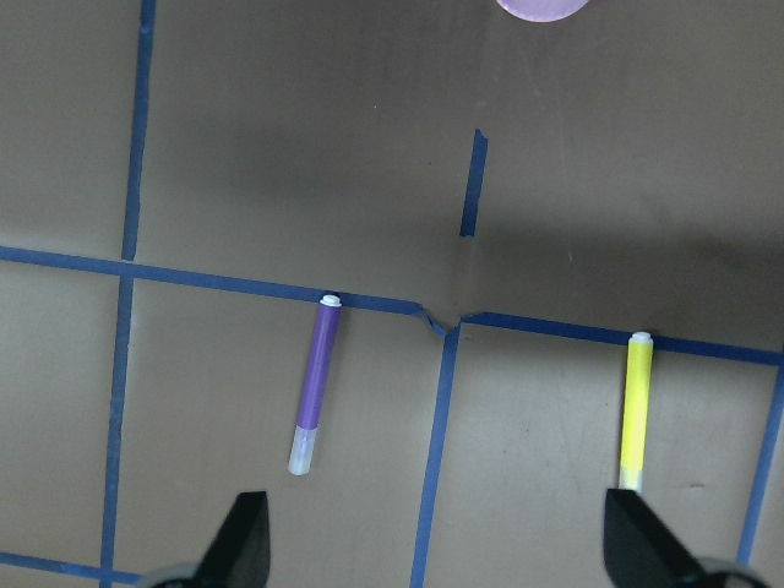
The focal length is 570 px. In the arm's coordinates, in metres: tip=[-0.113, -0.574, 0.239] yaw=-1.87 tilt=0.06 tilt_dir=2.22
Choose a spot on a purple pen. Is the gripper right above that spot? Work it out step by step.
Purple pen: pixel (327, 317)
Spot straight below the gripper: (423, 324)
Offset right in the image: about -0.068 m
Offset up in the image: about 0.006 m
Image right, in the arm's axes = (cos(yaw), sin(yaw)) = (cos(-1.87), sin(-1.87)) = (-0.295, -0.956)
Image up, in the arm's axes = (-sin(yaw), cos(yaw)) = (0.956, -0.295)
Move = offset right * image right + offset up * image up = -0.068 * (-0.295, -0.956) + 0.006 * (0.956, -0.295) = (0.026, 0.063) m
New position = tip + move = (-0.113, -0.574) + (0.026, 0.063) = (-0.087, -0.511) m
Length of the move = sqrt(0.026^2 + 0.063^2) = 0.068 m
Lined up (within 0.02 m)? 0.068 >= 0.02, so no
